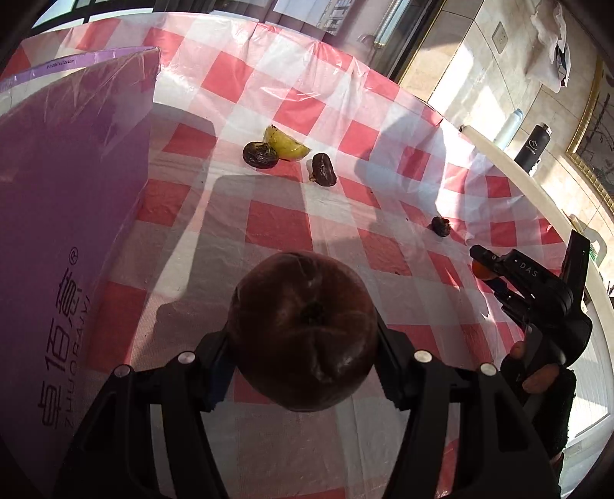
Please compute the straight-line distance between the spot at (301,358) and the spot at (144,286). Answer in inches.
About 4.2 inches
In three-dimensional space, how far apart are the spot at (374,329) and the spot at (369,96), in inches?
About 13.1 inches
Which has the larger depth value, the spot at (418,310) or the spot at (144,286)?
The spot at (418,310)
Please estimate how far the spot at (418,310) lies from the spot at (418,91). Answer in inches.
About 20.5 inches
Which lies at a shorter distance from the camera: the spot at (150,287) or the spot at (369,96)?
The spot at (150,287)
